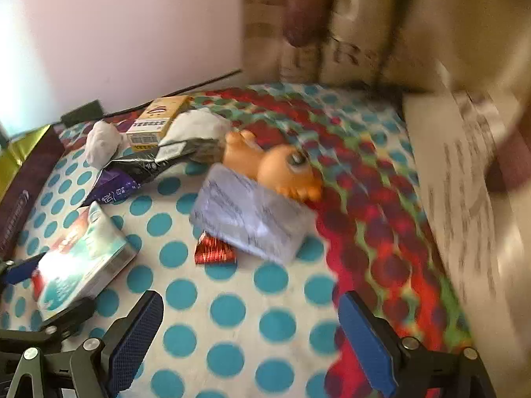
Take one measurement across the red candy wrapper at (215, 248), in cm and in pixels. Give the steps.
Physical size ≈ 2.8 cm
Opposite edges: (195, 250), (233, 248)
Size in the image = sqrt((233 - 195)^2 + (250 - 248)^2) = 38 px
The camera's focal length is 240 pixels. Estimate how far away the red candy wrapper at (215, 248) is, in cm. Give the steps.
Depth = focal length * physical size / size in the image = 240 * 2.8 / 38 = 17.7 cm
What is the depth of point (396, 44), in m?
0.19
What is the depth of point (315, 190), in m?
0.17
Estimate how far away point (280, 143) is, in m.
0.24
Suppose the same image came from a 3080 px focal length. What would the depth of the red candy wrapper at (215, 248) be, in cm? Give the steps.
Depth = focal length * physical size / size in the image = 3080 * 2.8 / 38 = 226.9 cm
